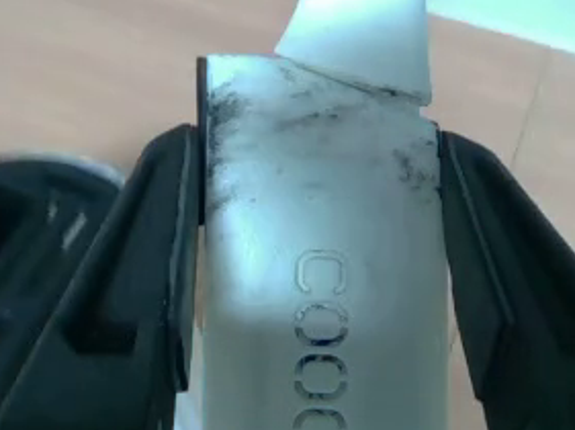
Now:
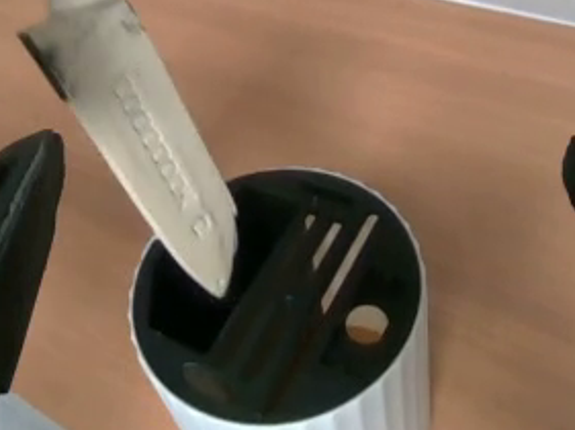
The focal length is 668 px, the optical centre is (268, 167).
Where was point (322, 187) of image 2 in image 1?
[66, 177]
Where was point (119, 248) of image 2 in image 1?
out of view
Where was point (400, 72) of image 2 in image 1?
[217, 43]
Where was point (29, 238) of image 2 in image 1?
on the gripper
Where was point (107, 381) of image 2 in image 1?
out of view
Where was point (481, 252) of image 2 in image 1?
hidden
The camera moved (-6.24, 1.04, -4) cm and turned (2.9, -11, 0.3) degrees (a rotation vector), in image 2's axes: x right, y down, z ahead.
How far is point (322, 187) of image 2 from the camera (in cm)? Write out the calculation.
Match in image 1: (66, 177)
Lens distortion: small
Corrected for the turn = (66, 177) rotated by (-2.9, 11, -0.3) degrees = (200, 211)
Shift in x = 200 - 322 = -122 px
Pixels from centre = 200 - 268 = -68 px
Depth = (focal length * move right - pixels from centre * move ahead) / shift = (668 * (-6.24) - (-68) * (-4)) / (-122) = (-4168.32 - 272) / (-122) = -4440.32 / (-122) = 36.4 cm
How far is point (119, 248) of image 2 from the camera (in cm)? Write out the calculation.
Match in image 1: out of view, so can't triangulate
Depth by eye ~ 61.7 cm
